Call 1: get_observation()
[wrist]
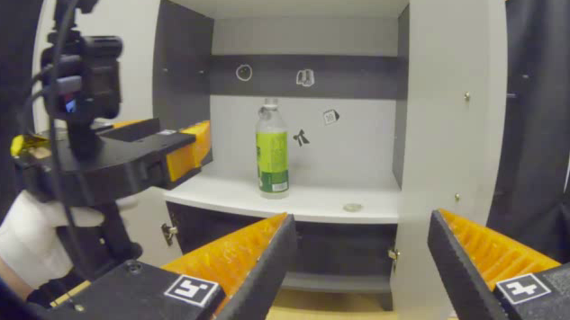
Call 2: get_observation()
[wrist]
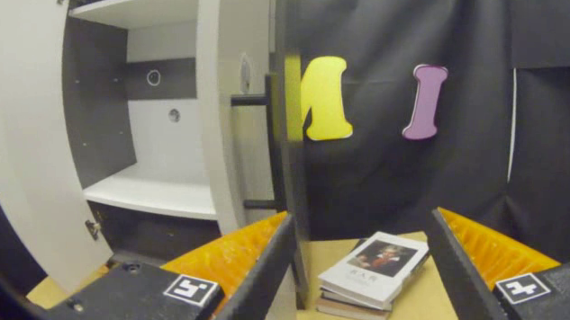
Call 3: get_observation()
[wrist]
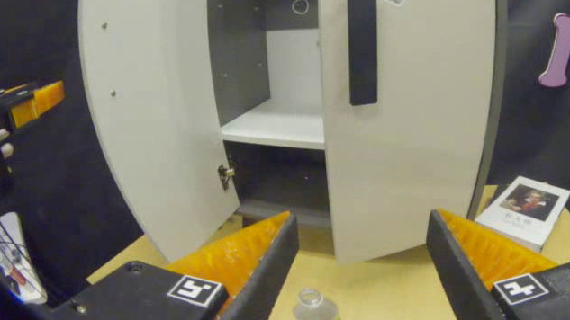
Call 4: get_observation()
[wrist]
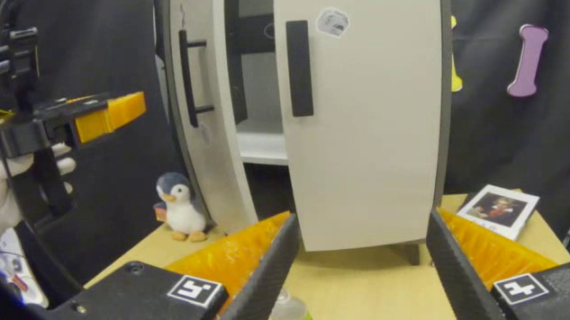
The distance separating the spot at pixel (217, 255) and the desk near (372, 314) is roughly 0.567m.
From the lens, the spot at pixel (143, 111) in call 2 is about 0.743m away.
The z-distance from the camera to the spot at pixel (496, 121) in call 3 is 0.351m.
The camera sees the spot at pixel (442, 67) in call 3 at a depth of 0.308m.
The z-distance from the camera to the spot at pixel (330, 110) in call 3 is 0.321m.
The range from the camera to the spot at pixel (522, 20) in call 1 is 0.652m.
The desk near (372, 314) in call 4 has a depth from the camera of 0.527m.
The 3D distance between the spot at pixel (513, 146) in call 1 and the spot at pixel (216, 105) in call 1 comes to 1.016m.
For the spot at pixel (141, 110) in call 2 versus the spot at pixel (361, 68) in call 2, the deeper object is the spot at pixel (361, 68) in call 2.
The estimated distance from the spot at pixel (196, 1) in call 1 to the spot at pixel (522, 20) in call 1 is 1.071m.
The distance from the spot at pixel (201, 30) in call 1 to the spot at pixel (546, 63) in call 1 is 1.156m.
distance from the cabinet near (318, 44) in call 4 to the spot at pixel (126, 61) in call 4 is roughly 1.008m
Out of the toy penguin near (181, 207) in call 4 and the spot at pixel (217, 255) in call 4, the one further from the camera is the toy penguin near (181, 207) in call 4.
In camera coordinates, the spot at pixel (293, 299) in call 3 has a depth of 0.582m.
